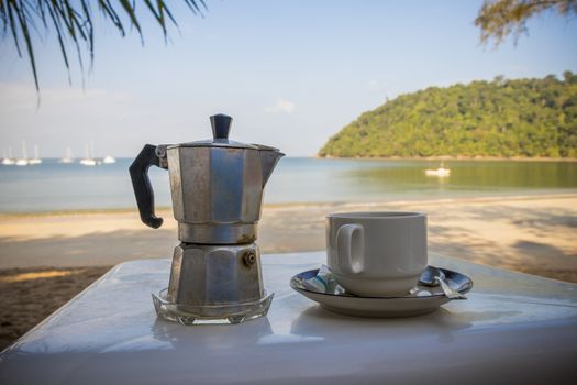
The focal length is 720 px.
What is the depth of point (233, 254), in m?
0.607
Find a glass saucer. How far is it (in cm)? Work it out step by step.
Location: (210, 310)
Opposite edges: (156, 310), (267, 311)
Span in pixels = √((267 - 156)² + (311 - 310)²) = 111 px
Actual span ≈ 8.9 cm
Distance = focal length × actual span / span in pixels = 720 × 8.9 / 111 = 57.7 cm
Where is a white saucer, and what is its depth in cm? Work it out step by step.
Location: (383, 304)
Opposite edges: (290, 286), (470, 288)
Span in pixels = √((470 - 290)² + (288 - 286)²) = 180 px
Actual span ≈ 13.6 cm
Distance = focal length × actual span / span in pixels = 720 × 13.6 / 180 = 54.4 cm
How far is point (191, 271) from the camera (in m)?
0.600
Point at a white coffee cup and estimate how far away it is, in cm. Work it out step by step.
Location: (377, 251)
Opposite edges: (326, 250), (425, 253)
Span in pixels = √((425 - 326)² + (253 - 250)²) = 99 px
Actual span ≈ 7.5 cm
Distance = focal length × actual span / span in pixels = 720 × 7.5 / 99 = 54.5 cm
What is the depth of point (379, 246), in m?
0.545
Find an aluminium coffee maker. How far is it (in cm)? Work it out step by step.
Location: (211, 224)
Opposite edges: (211, 117), (215, 321)
Span in pixels = √((215 - 211)² + (321 - 117)²) = 204 px
Actual span ≈ 17.0 cm
Distance = focal length × actual span / span in pixels = 720 × 17.0 / 204 = 60.0 cm
